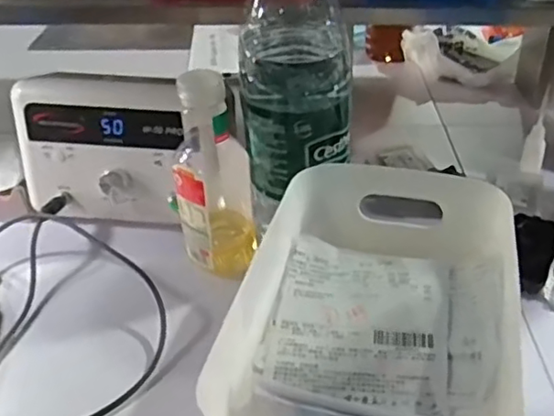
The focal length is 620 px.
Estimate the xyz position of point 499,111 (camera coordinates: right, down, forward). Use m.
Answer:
(0.326, -0.142, 0.868)

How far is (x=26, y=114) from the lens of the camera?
2.176 ft

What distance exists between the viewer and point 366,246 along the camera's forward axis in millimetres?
611

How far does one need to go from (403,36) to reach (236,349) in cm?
70.0

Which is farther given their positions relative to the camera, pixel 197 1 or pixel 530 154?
pixel 530 154

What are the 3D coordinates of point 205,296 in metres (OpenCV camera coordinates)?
(-0.066, 0.085, 0.605)

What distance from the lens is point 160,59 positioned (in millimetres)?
1106

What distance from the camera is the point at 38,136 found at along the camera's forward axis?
0.668 metres

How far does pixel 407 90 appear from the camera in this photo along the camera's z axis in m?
0.952

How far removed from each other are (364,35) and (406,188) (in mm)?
538

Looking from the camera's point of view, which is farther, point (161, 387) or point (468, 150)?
point (468, 150)

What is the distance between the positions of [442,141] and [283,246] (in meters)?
0.368

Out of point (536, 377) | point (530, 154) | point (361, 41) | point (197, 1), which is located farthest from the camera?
point (361, 41)

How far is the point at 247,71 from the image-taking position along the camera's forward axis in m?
0.546

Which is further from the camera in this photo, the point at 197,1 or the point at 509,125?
the point at 509,125

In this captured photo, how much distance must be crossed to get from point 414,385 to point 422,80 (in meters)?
0.606

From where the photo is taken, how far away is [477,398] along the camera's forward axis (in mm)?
460

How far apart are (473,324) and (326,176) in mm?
188

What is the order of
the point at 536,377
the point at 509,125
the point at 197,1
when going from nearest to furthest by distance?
the point at 536,377 < the point at 197,1 < the point at 509,125

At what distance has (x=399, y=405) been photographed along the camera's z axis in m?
0.472

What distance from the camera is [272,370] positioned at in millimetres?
497

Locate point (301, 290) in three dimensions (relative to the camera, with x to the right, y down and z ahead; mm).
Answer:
(23, 73, 548)

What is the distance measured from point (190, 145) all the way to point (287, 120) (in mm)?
90
